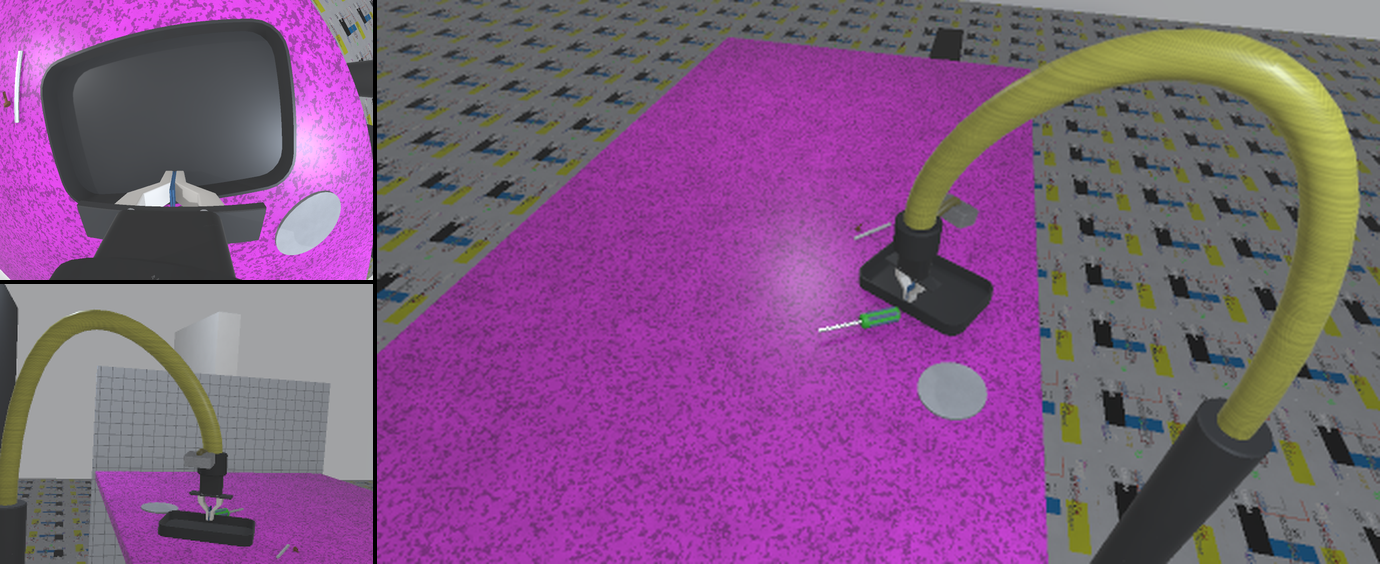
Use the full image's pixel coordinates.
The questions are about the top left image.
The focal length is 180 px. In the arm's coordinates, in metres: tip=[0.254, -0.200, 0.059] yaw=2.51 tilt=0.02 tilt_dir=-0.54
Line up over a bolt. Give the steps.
Bolt: at (7, 102)
Spot straight below the gripper: (176, 173)
Offset right in the picture ≈ -0.191 m
Offset up in the picture ≈ 0.073 m
Picture right, in the arm's axes = (cos(yaw), sin(yaw)) = (cos(2.51), sin(2.51)) = (-0.807, 0.590)
Picture up, in the arm's axes = (-sin(yaw), cos(yaw)) = (-0.590, -0.807)
Move = offset right × picture right + offset up × picture up = -0.191 × (-0.807, 0.590) + 0.073 × (-0.590, -0.807) = (0.111, -0.172) m
Target = tip + move = (0.254, -0.200) + (0.111, -0.172) = (0.365, -0.372) m
Length of the move = √(0.111² + (-0.172)²) = 0.205 m
Already lined up (within 0.02 m)? 0.205 ≥ 0.02, so no
